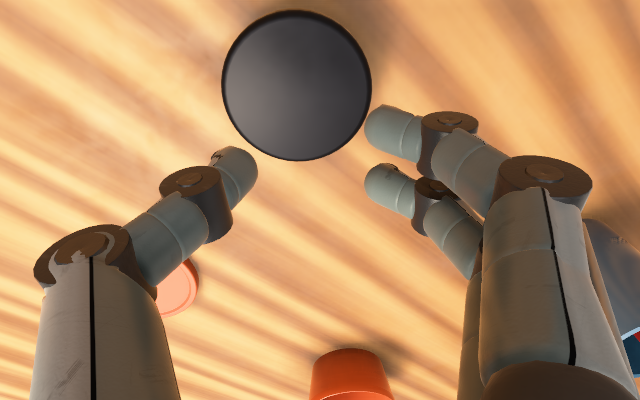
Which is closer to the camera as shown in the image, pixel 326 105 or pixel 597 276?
pixel 597 276

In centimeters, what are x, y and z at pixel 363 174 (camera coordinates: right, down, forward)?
(3.3, -1.9, 25.9)

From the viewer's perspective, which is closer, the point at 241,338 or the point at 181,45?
the point at 181,45

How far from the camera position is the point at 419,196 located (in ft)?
0.368

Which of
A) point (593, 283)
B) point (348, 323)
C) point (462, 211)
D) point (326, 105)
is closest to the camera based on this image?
point (593, 283)

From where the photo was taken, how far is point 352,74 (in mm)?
182

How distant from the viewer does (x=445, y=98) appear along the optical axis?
0.227 metres

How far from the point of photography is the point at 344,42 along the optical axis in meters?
0.173

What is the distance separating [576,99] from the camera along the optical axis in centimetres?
23.1

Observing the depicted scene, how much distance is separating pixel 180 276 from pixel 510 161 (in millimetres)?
291

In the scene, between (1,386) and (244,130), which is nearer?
(244,130)

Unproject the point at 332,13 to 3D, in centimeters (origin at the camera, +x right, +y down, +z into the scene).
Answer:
(0.7, -10.7, 19.5)

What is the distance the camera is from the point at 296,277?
32.1 cm

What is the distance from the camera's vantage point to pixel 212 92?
21.8cm

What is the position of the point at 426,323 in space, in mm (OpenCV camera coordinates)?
(116, 134, 371)

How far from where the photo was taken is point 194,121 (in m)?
0.229

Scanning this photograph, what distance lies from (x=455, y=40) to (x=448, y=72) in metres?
0.019

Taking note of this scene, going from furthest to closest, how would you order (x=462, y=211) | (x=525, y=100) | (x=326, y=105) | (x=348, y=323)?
(x=348, y=323)
(x=525, y=100)
(x=326, y=105)
(x=462, y=211)

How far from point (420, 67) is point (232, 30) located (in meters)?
0.116

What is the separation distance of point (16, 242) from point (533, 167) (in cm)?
36.6

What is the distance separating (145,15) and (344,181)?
0.534ft

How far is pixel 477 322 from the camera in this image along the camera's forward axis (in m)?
0.074

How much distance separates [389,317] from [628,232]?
0.231m
